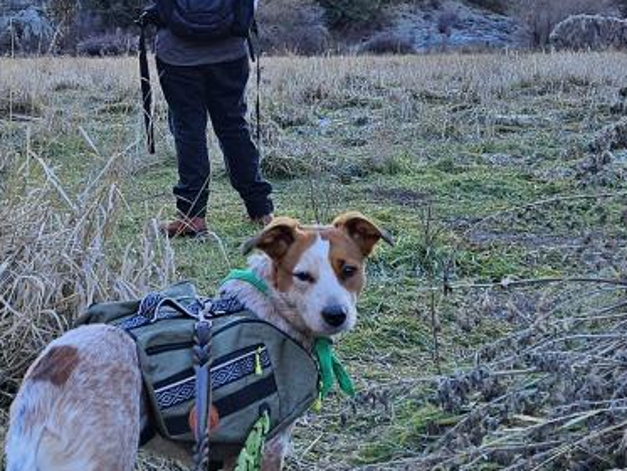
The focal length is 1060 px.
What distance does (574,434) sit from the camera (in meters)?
3.26

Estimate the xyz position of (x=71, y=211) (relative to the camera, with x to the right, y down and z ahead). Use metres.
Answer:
(-1.00, -0.10, 4.29)

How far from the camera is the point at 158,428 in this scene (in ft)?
8.93

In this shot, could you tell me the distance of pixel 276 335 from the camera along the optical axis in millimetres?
2883

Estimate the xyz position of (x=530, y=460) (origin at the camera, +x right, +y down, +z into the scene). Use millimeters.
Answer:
(614, 640, 3145)

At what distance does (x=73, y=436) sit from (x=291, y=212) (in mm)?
5108

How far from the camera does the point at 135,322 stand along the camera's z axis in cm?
284

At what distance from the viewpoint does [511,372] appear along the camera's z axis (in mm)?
3120

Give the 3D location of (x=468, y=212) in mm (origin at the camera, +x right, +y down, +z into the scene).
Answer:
(1078, -169, 7613)

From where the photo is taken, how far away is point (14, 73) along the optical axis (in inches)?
542

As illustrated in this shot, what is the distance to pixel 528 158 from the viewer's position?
985 cm

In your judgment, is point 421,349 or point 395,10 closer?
point 421,349

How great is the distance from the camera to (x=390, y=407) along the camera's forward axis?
13.3 feet

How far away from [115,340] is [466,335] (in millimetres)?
2447

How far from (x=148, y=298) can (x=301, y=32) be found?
52.9 metres

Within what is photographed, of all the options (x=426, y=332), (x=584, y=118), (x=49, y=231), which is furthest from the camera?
(x=584, y=118)

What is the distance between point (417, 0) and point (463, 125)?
227 feet

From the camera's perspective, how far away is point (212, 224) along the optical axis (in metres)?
7.11

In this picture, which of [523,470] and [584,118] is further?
[584,118]

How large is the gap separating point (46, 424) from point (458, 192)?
6252mm

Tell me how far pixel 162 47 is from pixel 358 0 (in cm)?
6149

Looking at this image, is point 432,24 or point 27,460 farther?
point 432,24

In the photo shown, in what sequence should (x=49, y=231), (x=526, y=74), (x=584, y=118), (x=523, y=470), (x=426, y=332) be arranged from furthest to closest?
(x=526, y=74)
(x=584, y=118)
(x=426, y=332)
(x=49, y=231)
(x=523, y=470)
